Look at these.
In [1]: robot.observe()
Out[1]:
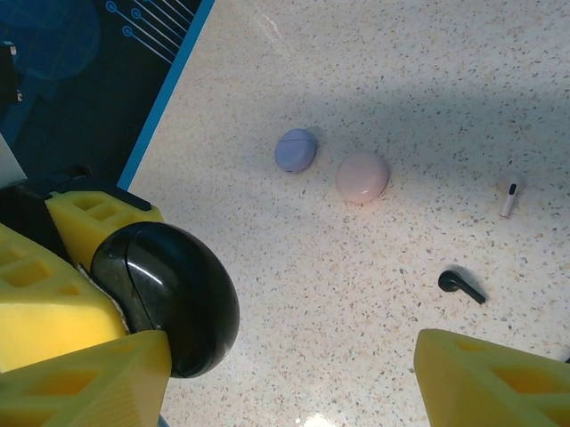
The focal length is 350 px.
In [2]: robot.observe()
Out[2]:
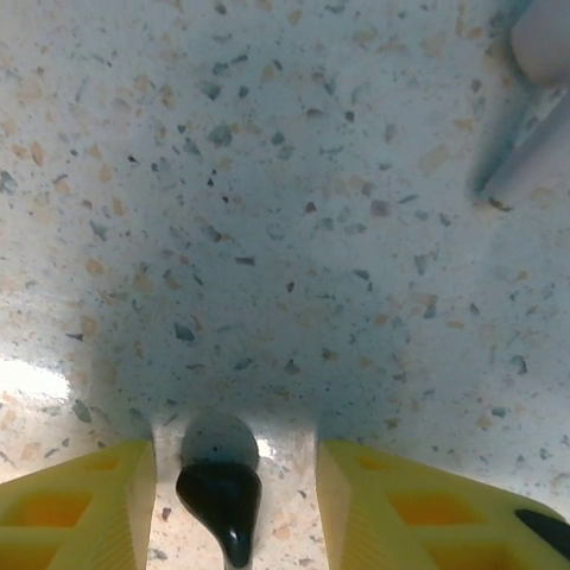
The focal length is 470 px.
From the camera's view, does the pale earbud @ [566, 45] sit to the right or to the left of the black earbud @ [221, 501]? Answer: right
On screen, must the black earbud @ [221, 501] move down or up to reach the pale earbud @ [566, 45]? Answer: up
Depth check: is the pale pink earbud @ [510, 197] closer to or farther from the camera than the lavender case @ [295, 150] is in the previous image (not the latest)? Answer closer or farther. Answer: closer
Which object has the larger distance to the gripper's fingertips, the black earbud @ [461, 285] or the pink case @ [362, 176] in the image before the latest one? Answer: pink case
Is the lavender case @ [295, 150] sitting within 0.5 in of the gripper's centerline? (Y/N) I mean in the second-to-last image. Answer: N
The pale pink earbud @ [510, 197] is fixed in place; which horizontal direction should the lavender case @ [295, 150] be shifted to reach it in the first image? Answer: right
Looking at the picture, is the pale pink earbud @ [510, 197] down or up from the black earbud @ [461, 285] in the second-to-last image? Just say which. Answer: up
